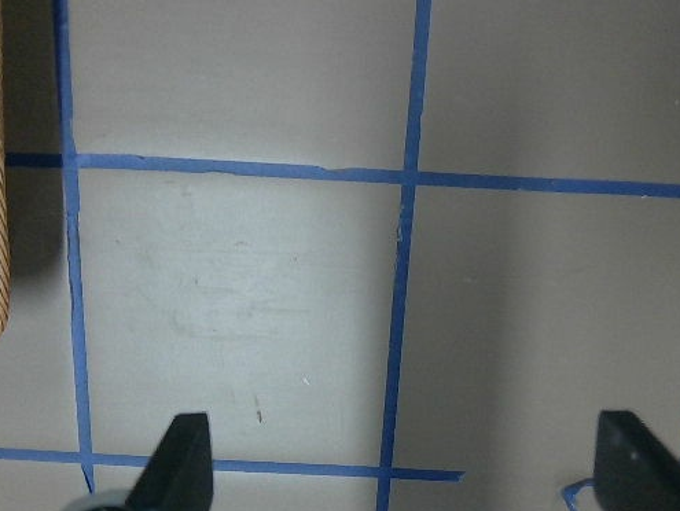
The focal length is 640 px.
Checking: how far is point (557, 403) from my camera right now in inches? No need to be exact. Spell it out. nineteen inches
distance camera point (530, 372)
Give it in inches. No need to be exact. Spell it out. nineteen inches
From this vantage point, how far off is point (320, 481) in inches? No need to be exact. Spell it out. twenty inches
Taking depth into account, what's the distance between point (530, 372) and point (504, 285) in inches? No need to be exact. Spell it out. three inches
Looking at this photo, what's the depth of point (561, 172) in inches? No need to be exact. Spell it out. eighteen inches
